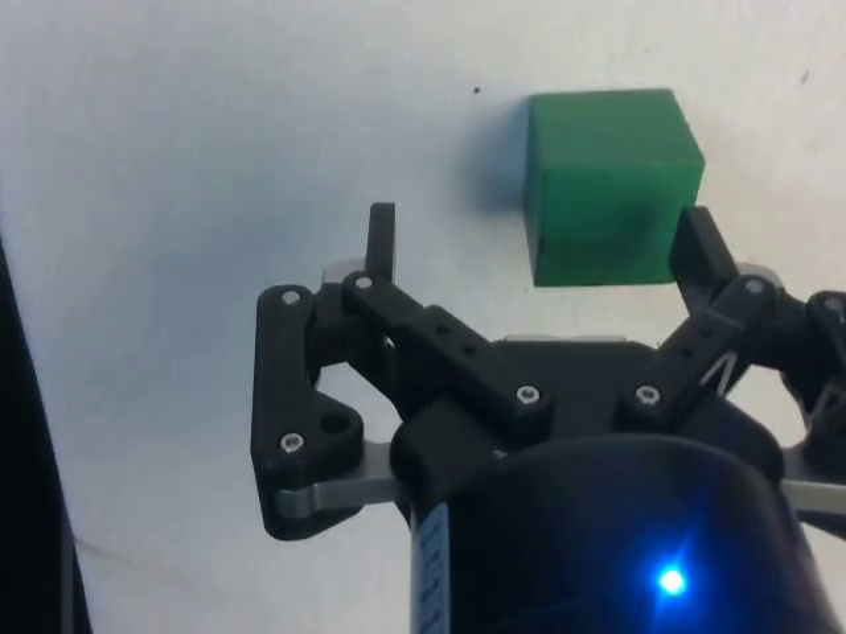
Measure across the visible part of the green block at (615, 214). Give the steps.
Physical size ≈ 6.6 cm
Edge pixels: (612, 92), (617, 283)
Size in the image = √((617 - 612)² + (283 - 92)²) = 191 px
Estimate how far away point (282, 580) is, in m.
0.497
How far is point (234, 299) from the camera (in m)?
0.348
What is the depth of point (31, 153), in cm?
30.3
